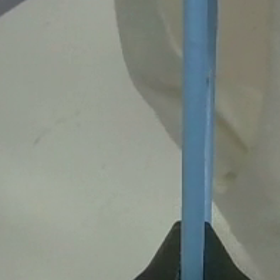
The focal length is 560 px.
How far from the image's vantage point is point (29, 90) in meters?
0.691

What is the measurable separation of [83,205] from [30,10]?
0.371 metres

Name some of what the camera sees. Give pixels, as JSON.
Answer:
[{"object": "blue wire", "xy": [198, 16]}]

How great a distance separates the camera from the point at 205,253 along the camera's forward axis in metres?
0.115

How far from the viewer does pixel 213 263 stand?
0.367ft

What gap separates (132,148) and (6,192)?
5.46 inches

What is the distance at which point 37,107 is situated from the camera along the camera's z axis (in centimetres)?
66.6

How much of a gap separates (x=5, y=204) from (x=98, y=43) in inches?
9.50

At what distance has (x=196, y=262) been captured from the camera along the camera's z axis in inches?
4.33

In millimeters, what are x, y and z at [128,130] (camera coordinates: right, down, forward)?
(-11, -10, 597)

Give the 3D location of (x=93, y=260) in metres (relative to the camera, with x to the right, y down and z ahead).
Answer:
(-0.041, 0.108, 0.503)

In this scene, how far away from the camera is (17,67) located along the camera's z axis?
0.729m

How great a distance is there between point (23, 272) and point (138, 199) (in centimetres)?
12.3

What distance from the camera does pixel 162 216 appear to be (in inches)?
19.99

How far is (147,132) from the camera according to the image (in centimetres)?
58.5
